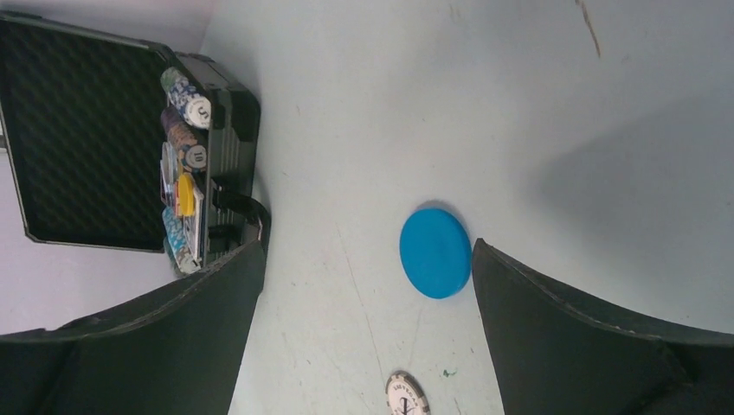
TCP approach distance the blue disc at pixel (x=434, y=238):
34 millimeters.
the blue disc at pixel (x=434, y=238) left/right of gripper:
Right.
